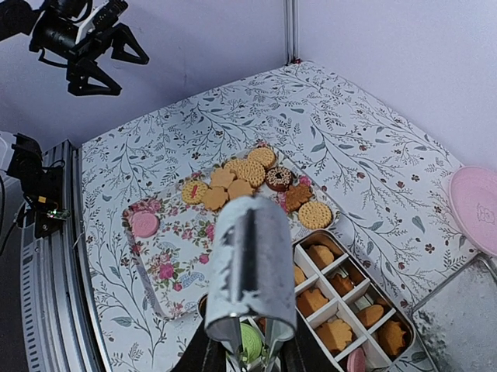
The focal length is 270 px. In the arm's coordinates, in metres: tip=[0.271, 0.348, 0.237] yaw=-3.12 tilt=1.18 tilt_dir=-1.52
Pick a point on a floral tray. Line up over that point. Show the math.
Floral tray: pixel (172, 259)
Spot straight below the gripper: (252, 319)
Error right in the picture ≈ -0.131 m
Error up in the picture ≈ 0.139 m
Picture right, in the arm's axes = (cos(yaw), sin(yaw)) = (cos(-3.12), sin(-3.12)) = (-1.000, -0.022)
Picture up, in the arm's axes = (-sin(yaw), cos(yaw)) = (0.022, -1.000)
Move = error right · picture right + error up · picture up = -0.131 · (-1.000, -0.022) + 0.139 · (0.022, -1.000) = (0.134, -0.136) m
Target = tip + move = (0.271, 0.348) + (0.134, -0.136) = (0.405, 0.212) m
Length of the move = √(0.134² + (-0.136)²) = 0.191 m
Lined up to begin with (within 0.02 m)? 0.191 ≥ 0.02, so no
